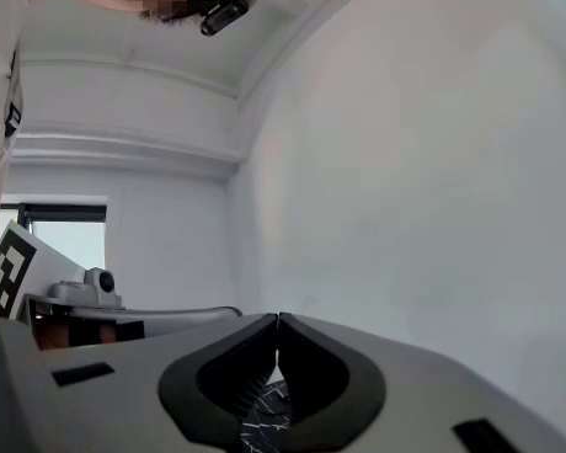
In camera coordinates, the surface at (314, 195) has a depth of 891 millimetres.
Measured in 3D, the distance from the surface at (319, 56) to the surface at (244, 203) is 1146 millimetres.
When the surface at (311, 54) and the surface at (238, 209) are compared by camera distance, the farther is the surface at (238, 209).
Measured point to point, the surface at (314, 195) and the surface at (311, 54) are 878 millimetres apart.
